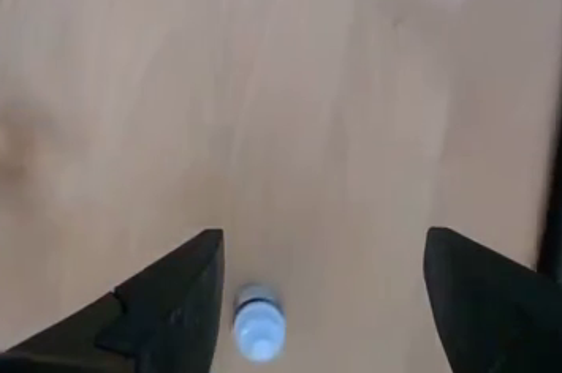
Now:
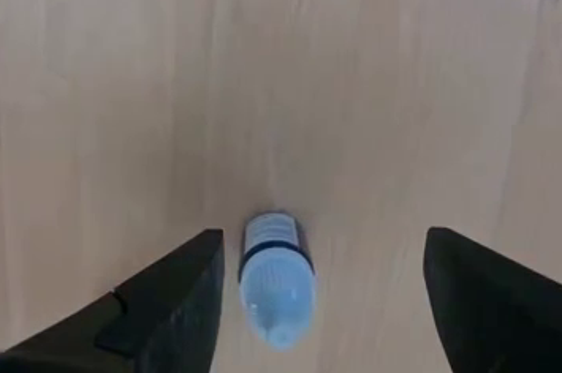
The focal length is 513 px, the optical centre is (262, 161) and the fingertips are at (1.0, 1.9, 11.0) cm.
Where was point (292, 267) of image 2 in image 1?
[269, 316]
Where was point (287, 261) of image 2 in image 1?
[266, 312]
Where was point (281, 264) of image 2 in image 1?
[261, 314]
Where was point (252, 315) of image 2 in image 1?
[240, 348]
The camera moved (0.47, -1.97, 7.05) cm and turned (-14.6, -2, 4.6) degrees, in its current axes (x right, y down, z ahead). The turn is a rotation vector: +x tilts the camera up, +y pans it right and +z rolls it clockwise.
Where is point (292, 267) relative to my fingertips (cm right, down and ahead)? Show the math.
Same point in image 1: (269, 316)
Lens distortion: small
Corrected for the turn = (269, 316) rotated by (14.6, 2, -4.6) degrees = (293, 179)
Disparity in y = 179 - 267 = -88 px
Pixels from centre = 179 - 161 = 18 px
Depth = (focal length × move down - pixels from centre × move ahead) / disparity = (513 × (-1.97) - 18 × 7.05) / (-88) = (-1010.61 - 126.9) / (-88) = -1137.51 / (-88) = 12.9 cm
Right of the camera = (x - centre x) × depth / focal length = (292 - 262) × 12.9 / 513 = 0.8 cm
Down from the camera = (y - centre y) × depth / focal length = (267 - 161) × 12.9 / 513 = 2.7 cm
From the fingertips = (right, down, depth) - fingertips = (0.8, 2.7, 12.9) - (1.0, 1.9, 11.0) = (-0.2, 0.8, 1.9) cm
Would closing now pinch that exact spot? no
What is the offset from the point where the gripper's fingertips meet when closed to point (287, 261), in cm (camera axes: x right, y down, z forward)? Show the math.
Same point in image 1: (266, 312)
Lens distortion: small
Corrected for the turn = (266, 312) rotated by (14.6, 2, -4.6) degrees = (290, 176)
Disparity in y = 176 - 261 = -85 px
Pixels from centre = 176 - 161 = 15 px
Depth = (focal length × move down - pixels from centre × move ahead) / disparity = (513 × (-1.97) - 15 × 7.05) / (-85) = (-1010.61 - 105.75) / (-85) = -1116.36 / (-85) = 13.1 cm
Right of the camera = (x - centre x) × depth / focal length = (287 - 262) × 13.1 / 513 = 0.6 cm
Down from the camera = (y - centre y) × depth / focal length = (261 - 161) × 13.1 / 513 = 2.6 cm
From the fingertips = (right, down, depth) - fingertips = (0.6, 2.6, 13.1) - (1.0, 1.9, 11.0) = (-0.4, 0.7, 2.1) cm
Would closing now pinch that exact spot? no
